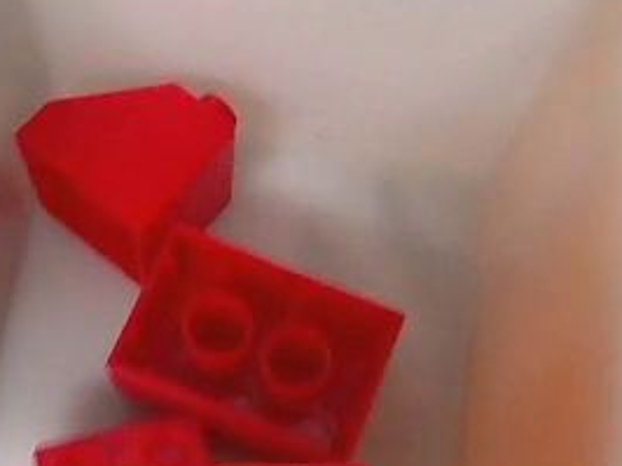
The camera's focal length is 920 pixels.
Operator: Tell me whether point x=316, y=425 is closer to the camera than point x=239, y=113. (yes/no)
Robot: Yes
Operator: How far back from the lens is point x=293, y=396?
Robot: ~161 mm
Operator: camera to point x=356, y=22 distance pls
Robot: ~175 mm
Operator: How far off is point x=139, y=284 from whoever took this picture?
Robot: ~192 mm
